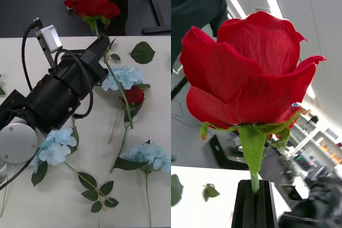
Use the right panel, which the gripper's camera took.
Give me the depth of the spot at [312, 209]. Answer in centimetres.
26.2 cm
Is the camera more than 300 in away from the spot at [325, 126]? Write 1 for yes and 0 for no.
0
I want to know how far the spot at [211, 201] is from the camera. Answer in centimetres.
52.3 cm
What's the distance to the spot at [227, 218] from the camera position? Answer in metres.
0.514 m
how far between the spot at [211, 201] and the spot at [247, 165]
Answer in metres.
2.064 m
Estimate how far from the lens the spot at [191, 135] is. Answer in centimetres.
221.9 cm
